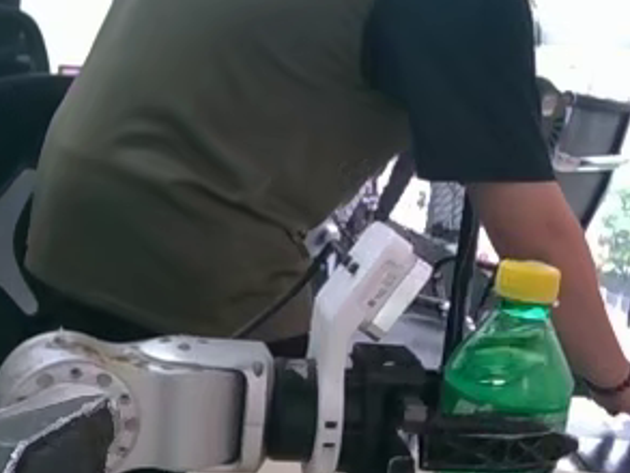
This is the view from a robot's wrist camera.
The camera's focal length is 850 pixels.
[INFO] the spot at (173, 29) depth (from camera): 82 centimeters
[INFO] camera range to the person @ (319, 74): 83 centimeters
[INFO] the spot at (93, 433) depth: 9 centimeters
